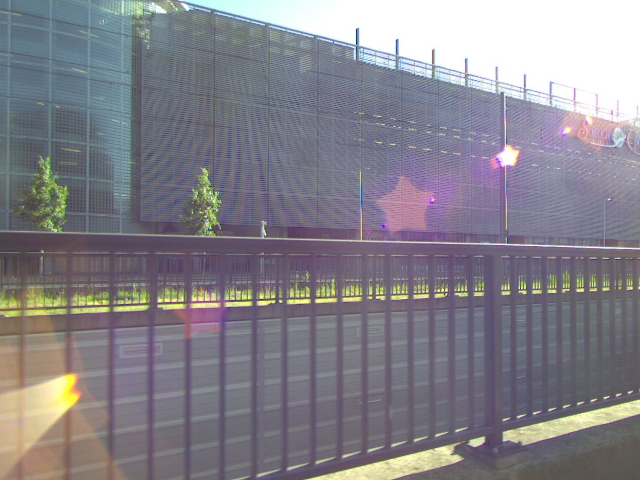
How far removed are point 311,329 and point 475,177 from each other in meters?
56.6

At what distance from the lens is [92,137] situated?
41.0 meters

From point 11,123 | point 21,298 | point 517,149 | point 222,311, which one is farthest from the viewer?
point 517,149

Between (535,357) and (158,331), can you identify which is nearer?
(158,331)

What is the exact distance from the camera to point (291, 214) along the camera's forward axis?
1968 inches

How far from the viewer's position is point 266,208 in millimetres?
48855

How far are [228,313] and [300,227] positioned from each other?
47723mm

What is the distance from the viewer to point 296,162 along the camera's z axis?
5042 cm

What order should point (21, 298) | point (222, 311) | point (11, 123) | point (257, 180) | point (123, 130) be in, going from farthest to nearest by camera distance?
1. point (257, 180)
2. point (123, 130)
3. point (11, 123)
4. point (21, 298)
5. point (222, 311)

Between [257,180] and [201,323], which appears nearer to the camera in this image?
[201,323]

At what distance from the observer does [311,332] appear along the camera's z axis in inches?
423

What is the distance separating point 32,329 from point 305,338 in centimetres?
501

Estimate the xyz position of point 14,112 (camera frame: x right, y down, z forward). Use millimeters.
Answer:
(-22636, -9055, 38194)

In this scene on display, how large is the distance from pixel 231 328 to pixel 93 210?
35.2 metres

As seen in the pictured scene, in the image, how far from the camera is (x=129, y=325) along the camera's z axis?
9.01 m

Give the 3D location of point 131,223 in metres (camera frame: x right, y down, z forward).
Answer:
(-15.98, -1.33, 43.31)

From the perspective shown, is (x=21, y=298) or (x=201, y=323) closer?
(x=201, y=323)

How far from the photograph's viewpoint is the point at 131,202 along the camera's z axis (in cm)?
4331

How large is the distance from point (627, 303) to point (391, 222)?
53.0m

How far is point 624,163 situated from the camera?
77992mm

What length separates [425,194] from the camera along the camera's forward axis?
58.3 meters

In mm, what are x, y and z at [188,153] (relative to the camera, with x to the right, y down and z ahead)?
(-11597, -7326, 45204)

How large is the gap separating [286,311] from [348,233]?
148 feet
